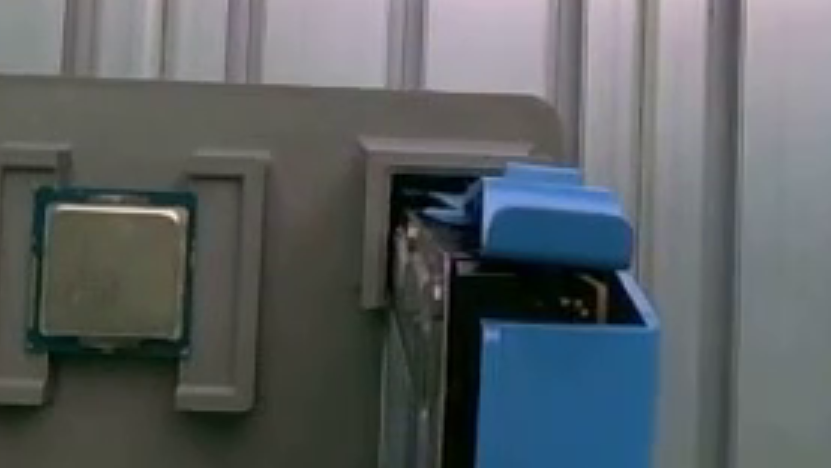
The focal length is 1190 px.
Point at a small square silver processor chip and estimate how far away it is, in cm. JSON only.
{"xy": [115, 253], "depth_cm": 26.2}
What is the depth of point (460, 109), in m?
0.282
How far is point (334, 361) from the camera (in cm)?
27.3
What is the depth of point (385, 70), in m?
0.288
